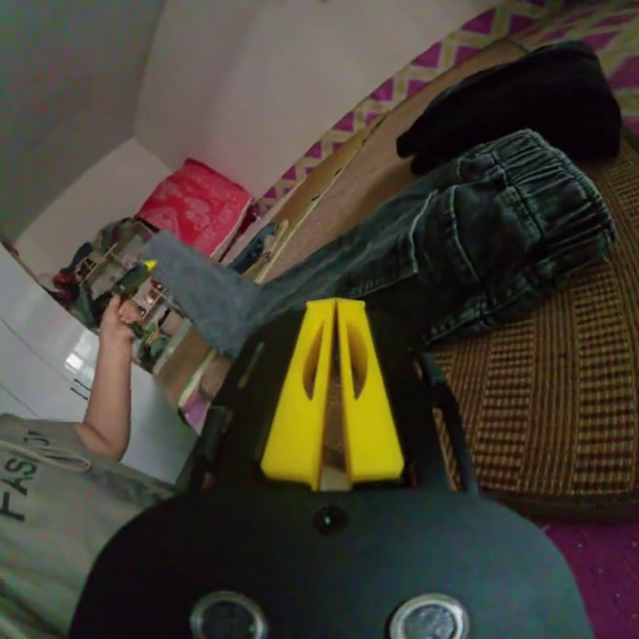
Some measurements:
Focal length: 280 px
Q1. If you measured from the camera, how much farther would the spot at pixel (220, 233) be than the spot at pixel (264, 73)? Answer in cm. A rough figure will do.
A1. 126

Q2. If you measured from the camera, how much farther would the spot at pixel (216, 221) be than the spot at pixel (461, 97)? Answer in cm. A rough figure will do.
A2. 272

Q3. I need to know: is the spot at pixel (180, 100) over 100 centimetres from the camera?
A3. yes

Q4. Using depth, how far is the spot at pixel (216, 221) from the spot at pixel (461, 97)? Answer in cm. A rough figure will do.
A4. 317

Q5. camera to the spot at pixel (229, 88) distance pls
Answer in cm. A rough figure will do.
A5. 201

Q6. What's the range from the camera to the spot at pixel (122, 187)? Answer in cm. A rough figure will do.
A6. 293

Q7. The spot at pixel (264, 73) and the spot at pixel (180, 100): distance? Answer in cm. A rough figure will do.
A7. 116

